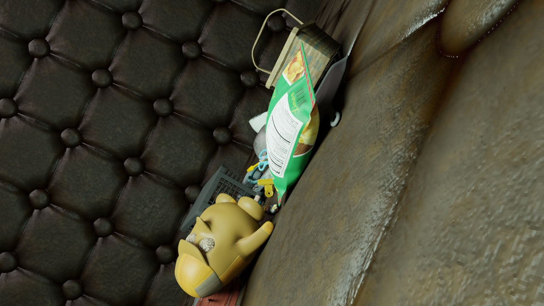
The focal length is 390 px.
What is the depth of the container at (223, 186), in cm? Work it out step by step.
Opposite edges: (232, 172), (182, 232)
Actual span ~ 21.8 cm
Apparent span = sqrt((232 - 182)**2 + (232 - 172)**2) = 78 px
Depth = focal length * actual span / apparent span = 390 * 21.8 / 78 = 109.0 cm
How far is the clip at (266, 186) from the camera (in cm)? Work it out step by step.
Opposite edges: (268, 178), (268, 197)
Actual span ~ 4.8 cm
Apparent span = 197 - 178 = 19 px
Depth = focal length * actual span / apparent span = 390 * 4.8 / 19 = 98.5 cm
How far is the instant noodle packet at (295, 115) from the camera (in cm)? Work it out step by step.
Opposite edges: (302, 44), (280, 205)
Actual span ~ 31.4 cm
Apparent span = sqrt((302 - 280)**2 + (205 - 44)**2) = 162 px
Depth = focal length * actual span / apparent span = 390 * 31.4 / 162 = 75.6 cm
